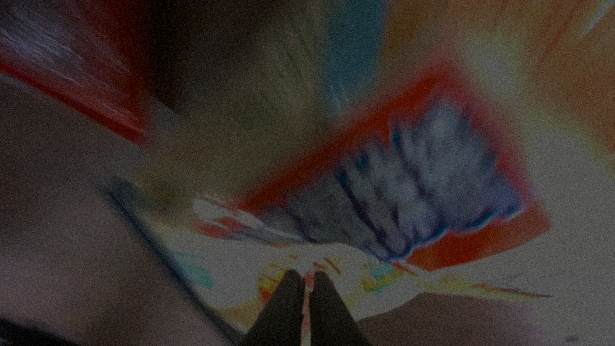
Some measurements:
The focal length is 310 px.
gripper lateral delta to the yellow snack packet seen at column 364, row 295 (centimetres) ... right: 3
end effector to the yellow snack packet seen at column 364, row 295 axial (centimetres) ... 4
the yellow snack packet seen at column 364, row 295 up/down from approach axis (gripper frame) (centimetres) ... down: 5
